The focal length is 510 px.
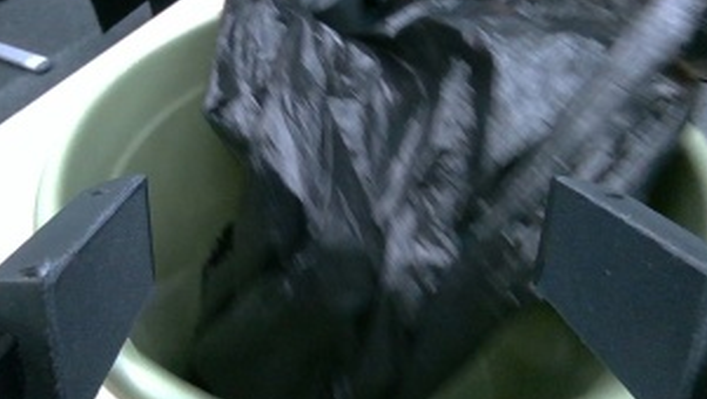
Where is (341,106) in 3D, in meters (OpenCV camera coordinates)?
(-0.005, -0.033, 0.182)

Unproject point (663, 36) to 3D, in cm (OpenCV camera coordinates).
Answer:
(9.7, -5.2, 16.7)

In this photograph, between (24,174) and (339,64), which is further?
(24,174)

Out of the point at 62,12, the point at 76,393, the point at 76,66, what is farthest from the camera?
the point at 62,12

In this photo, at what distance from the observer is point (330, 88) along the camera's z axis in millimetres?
184

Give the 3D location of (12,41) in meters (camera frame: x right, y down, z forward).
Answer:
(-1.369, -0.636, 1.877)

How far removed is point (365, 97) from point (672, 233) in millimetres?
120

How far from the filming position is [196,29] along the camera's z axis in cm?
22.2

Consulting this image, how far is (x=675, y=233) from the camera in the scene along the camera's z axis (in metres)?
0.076

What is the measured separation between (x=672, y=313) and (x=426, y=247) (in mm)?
98

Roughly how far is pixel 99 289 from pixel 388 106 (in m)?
0.125

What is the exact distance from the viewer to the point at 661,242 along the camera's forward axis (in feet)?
0.241

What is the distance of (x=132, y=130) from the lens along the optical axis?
0.680ft

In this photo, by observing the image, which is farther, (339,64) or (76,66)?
(76,66)

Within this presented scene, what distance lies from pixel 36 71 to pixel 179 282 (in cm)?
188.6

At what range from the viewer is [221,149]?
0.251 metres

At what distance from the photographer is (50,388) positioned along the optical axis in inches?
2.46

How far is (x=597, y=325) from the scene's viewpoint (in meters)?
0.086

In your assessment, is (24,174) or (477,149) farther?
(24,174)

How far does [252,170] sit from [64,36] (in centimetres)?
213.9

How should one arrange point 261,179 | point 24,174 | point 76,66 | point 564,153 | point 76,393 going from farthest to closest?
point 76,66
point 24,174
point 261,179
point 564,153
point 76,393

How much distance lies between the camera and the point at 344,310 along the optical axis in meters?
0.177

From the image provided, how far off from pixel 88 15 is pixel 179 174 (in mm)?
2197
